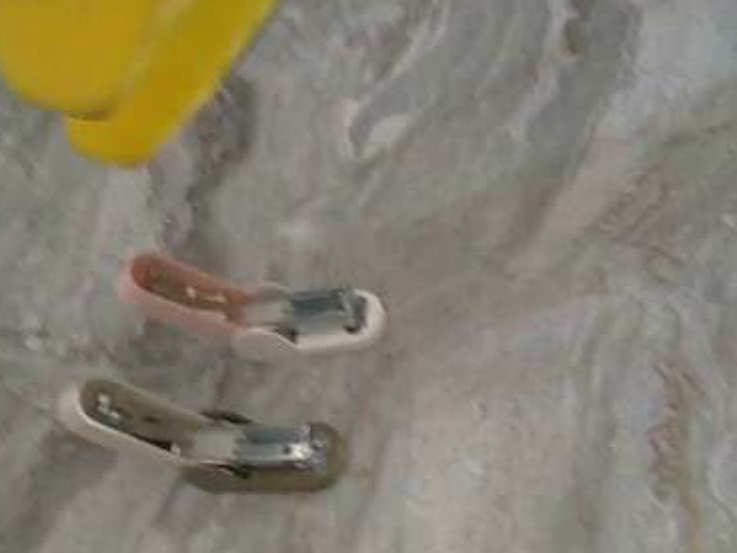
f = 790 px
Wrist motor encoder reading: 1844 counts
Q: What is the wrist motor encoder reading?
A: 1844 counts
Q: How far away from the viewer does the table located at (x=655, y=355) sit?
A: Approximately 11.6 inches.
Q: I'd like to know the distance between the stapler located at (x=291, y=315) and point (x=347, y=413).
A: Roughly 2.0 inches in a straight line.
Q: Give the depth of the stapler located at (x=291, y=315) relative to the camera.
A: I'd estimate 13.5 inches.
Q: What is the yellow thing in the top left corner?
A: Probably the robot's gripper finger
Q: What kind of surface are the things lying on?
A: A grey marbled surface
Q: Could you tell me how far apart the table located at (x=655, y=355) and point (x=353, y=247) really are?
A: Straight line: 5.8 inches.
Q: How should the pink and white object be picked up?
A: Gently, by its plastic body
